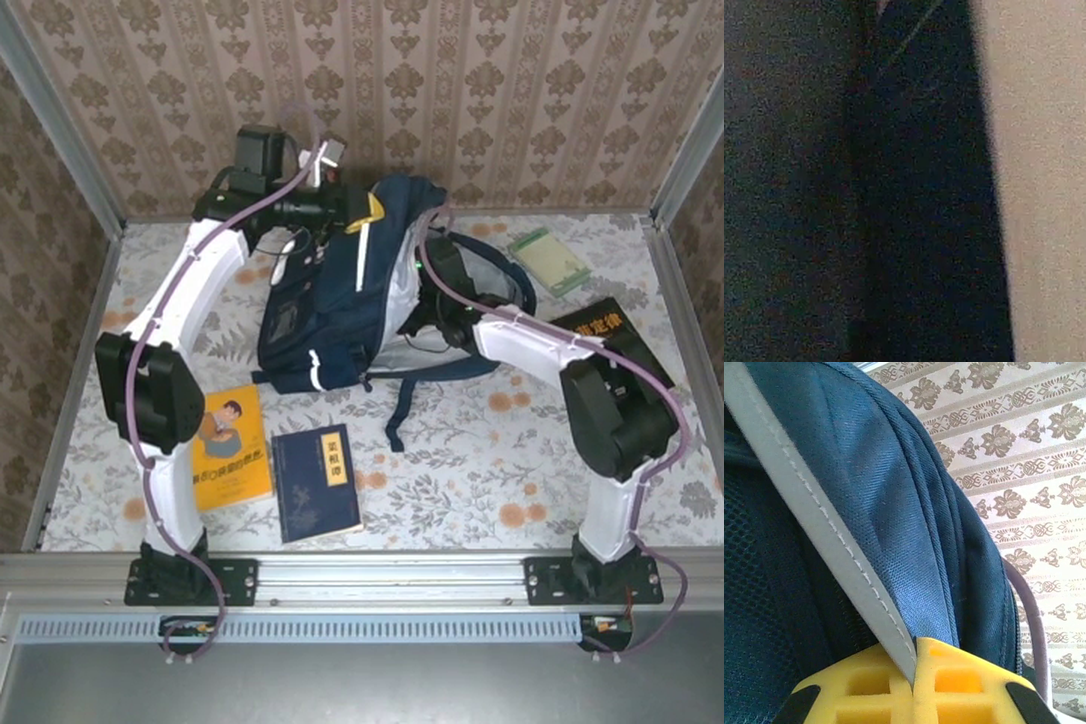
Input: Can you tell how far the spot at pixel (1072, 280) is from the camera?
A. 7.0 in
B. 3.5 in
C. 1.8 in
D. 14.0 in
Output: C
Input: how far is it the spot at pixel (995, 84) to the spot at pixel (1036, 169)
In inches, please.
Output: 0.3 in.
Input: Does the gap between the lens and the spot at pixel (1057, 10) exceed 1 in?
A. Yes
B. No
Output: A
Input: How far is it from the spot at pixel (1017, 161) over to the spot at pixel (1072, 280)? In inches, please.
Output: 0.4 in.
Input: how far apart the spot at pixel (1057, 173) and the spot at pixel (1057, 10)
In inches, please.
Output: 0.5 in.
